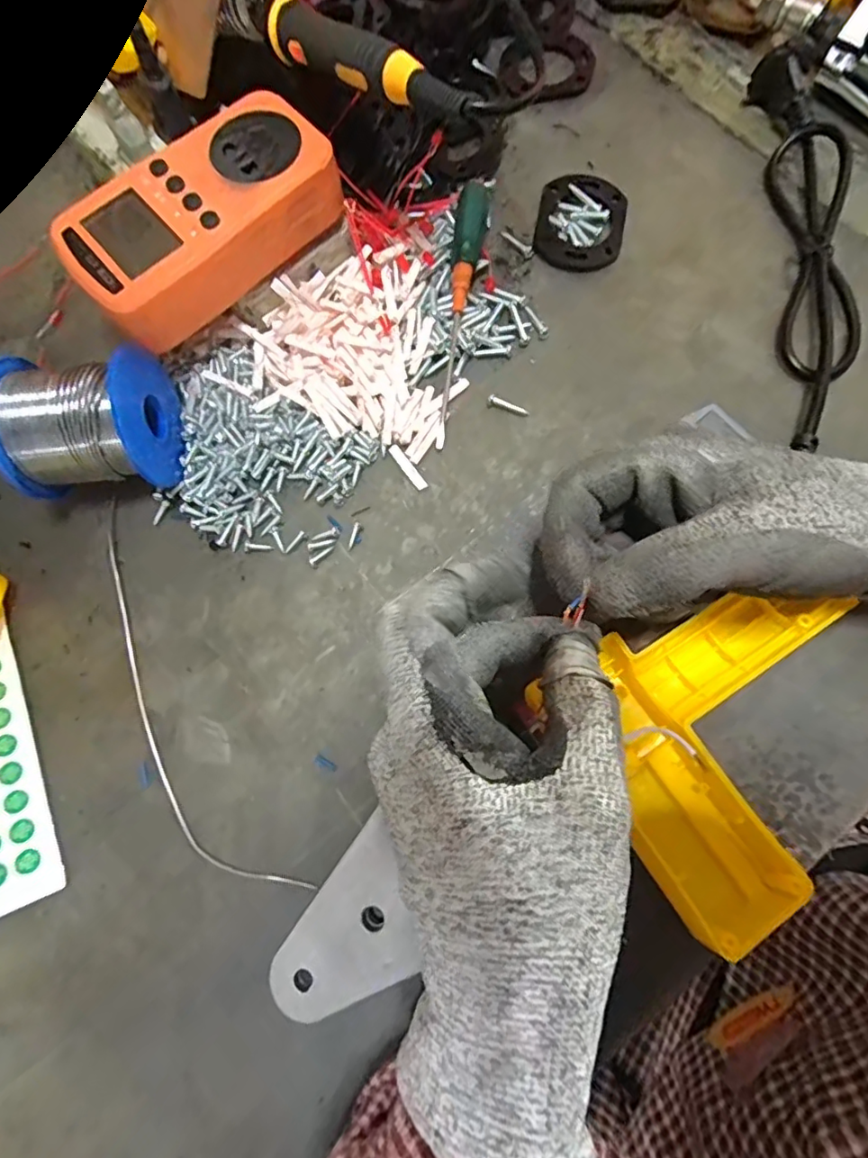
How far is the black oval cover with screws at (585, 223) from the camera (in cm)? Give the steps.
Endpoints: (580, 173), (580, 273)
Actual size ≈ 5.7 cm
Apparent size = 273 - 173 = 100 px
Focal length ≈ 540 px
Distance = focal length × actual size / apparent size = 540 × 5.7 / 100 = 30.8 cm
